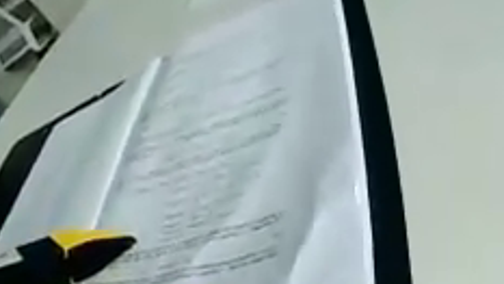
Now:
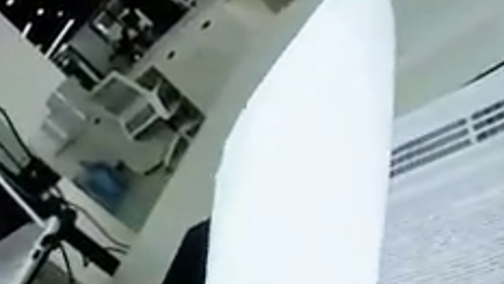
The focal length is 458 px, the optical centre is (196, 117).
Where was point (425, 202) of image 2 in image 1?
[184, 111]
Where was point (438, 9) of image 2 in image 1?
out of view
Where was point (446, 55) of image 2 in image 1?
out of view
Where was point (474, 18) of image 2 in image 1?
out of view
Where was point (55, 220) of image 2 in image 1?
out of view
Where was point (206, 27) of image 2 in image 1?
out of view
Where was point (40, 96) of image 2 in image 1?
out of view
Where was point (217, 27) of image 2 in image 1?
out of view
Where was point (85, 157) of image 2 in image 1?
out of view
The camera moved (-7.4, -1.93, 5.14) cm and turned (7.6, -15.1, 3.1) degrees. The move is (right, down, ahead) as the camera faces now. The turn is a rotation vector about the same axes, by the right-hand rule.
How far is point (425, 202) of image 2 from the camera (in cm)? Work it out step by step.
Same point in image 1: (184, 111)
Lens distortion: too large to triangulate
Depth ≈ 27.9 cm
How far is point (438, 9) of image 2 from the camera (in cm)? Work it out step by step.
Same point in image 1: out of view, so can't triangulate
Depth ≈ 48.0 cm
